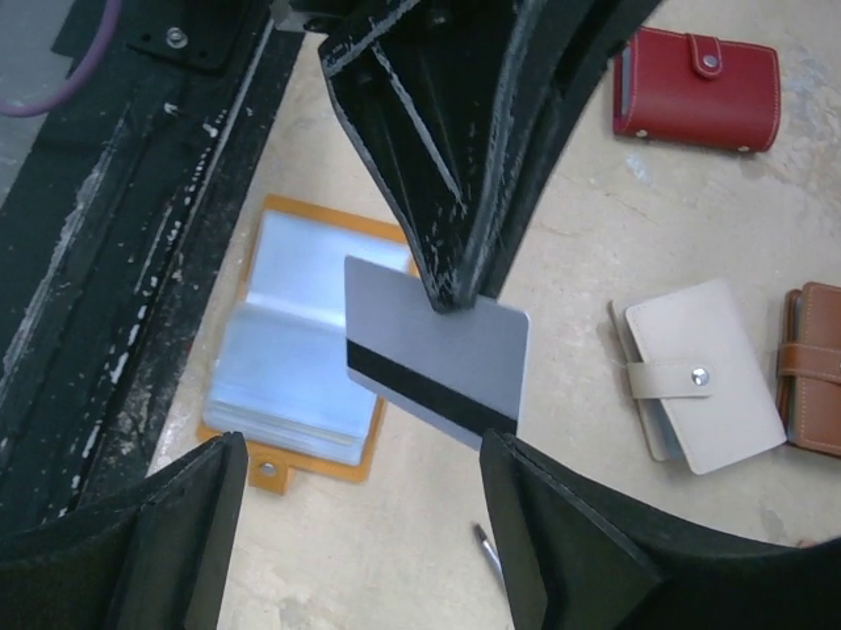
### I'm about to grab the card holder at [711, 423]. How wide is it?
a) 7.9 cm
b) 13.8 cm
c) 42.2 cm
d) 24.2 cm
a

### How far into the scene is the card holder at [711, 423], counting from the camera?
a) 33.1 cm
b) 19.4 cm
a

